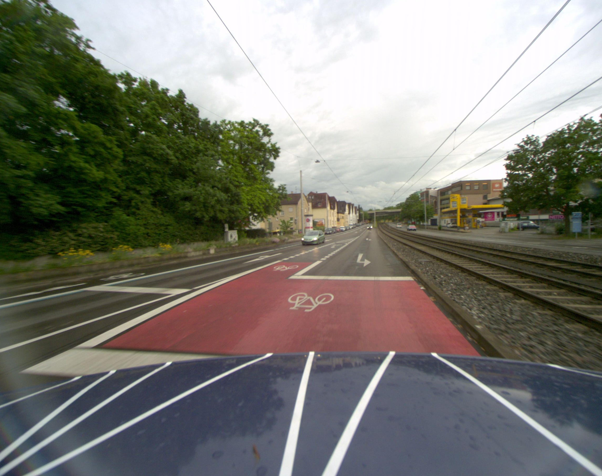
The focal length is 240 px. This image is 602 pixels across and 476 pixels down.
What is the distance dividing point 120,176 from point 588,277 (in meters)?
22.9

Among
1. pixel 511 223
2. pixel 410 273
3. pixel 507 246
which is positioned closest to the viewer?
pixel 410 273

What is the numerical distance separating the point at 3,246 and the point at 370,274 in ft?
49.6

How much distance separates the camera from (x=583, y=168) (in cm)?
2175

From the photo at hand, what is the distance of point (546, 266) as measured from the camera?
893 centimetres

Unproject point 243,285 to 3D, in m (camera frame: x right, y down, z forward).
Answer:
(-1.77, 1.48, 7.58)

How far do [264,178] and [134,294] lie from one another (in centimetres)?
2407

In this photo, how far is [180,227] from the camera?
1835cm

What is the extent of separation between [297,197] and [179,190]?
157ft

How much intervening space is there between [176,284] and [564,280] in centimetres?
1235

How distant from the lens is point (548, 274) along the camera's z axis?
777 centimetres

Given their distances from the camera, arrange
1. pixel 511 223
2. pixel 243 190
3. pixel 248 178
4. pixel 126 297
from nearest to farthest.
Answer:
pixel 126 297
pixel 243 190
pixel 248 178
pixel 511 223

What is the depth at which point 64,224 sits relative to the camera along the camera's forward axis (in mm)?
13269

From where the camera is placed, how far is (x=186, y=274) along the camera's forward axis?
32.8 feet

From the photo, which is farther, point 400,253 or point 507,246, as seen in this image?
point 507,246

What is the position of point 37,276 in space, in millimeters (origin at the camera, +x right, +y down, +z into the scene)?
(-8660, 1250, 8328)

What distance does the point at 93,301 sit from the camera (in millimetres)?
6424

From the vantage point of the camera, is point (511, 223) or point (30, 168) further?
point (511, 223)

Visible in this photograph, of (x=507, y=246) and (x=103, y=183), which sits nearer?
(x=103, y=183)

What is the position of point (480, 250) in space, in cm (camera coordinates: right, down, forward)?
(1255, 84, 1605)

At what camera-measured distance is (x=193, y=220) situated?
2116 cm

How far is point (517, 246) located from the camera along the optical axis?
1521 centimetres

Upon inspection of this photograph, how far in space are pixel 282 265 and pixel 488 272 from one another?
27.9 feet
